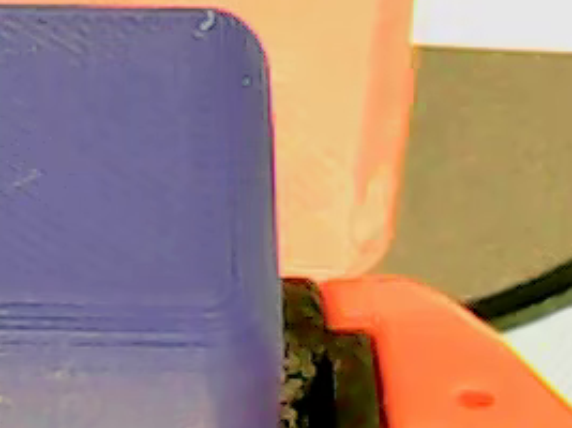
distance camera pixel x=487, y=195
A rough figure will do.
approx. 8 cm
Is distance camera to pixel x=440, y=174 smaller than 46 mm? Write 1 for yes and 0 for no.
0
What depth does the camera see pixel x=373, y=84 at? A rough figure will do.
approx. 8 cm
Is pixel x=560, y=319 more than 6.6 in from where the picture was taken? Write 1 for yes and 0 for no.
0
